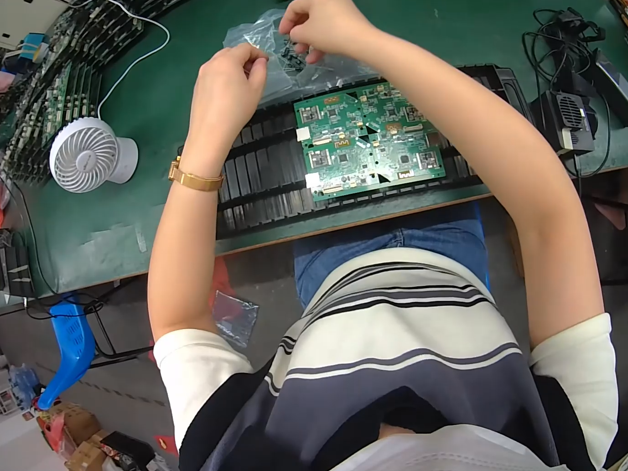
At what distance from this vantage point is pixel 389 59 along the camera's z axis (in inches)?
7.48

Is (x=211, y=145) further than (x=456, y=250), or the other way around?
(x=456, y=250)

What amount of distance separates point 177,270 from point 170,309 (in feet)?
0.150

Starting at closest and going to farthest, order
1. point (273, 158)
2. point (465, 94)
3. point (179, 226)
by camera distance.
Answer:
point (465, 94) < point (179, 226) < point (273, 158)

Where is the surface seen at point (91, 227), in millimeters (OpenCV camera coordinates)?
(-430, -18, 420)

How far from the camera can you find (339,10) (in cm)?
18.3

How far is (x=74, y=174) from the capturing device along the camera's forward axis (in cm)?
28.6

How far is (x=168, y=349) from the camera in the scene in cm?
23.7

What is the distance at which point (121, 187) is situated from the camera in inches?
15.64

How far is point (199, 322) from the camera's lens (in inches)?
10.98

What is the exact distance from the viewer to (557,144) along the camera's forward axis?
0.738 ft

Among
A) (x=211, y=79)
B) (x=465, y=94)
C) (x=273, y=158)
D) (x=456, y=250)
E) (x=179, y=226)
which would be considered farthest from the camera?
(x=456, y=250)

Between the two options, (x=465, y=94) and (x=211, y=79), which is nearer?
(x=465, y=94)

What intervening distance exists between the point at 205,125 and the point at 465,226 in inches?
16.31

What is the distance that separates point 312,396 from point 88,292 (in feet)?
3.897

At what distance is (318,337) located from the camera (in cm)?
27.8

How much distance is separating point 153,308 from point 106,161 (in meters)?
0.245

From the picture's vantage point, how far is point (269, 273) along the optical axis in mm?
1158

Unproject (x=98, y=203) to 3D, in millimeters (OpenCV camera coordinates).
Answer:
(-406, -62, 413)

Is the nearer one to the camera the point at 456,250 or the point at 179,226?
the point at 179,226

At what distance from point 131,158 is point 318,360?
40.1cm

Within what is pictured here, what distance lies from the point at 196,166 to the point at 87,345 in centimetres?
120.0

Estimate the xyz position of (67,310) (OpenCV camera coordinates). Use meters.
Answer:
(-1.152, 0.344, 0.901)
